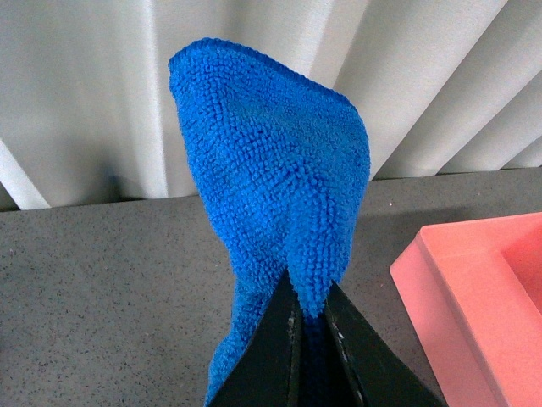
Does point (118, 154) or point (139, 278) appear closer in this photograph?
point (139, 278)

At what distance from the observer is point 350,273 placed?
49.4 cm

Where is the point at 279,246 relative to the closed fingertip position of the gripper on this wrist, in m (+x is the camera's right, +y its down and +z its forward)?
(-0.006, -0.010, -0.001)

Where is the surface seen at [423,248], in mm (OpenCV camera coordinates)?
(190, 50, 421)

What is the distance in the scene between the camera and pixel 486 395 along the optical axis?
346 mm

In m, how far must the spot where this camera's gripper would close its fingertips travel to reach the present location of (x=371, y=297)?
0.412

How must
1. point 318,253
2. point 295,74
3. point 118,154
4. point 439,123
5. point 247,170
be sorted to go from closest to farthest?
point 318,253 → point 247,170 → point 295,74 → point 118,154 → point 439,123

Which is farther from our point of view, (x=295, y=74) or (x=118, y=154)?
(x=118, y=154)

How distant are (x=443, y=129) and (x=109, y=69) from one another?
1.616 feet

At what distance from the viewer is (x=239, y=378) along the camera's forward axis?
0.060 meters

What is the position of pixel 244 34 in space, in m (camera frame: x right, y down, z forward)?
(-0.028, -0.184, 0.356)

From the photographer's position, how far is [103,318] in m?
0.387

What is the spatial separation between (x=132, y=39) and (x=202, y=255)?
26.9cm

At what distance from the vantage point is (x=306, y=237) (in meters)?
0.090

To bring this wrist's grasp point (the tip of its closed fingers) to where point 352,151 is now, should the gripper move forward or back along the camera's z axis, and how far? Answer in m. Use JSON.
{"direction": "forward", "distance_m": 0.036}

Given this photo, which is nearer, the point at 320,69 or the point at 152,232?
the point at 320,69

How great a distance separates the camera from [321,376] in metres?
0.078

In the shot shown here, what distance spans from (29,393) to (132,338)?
0.102 meters

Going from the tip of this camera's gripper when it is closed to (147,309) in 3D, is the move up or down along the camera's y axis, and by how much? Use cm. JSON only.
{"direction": "down", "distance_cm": 10.0}

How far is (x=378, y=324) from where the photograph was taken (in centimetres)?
45.7

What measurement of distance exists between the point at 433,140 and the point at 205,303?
45.3cm

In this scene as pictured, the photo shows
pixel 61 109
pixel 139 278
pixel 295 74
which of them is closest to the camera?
pixel 295 74

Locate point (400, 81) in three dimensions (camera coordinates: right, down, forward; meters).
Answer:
(0.165, -0.162, 0.429)

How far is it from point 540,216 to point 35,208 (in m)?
0.719

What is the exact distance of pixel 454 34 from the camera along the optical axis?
373 millimetres

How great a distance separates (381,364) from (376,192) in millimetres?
568

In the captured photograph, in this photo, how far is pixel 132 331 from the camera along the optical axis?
0.385 meters
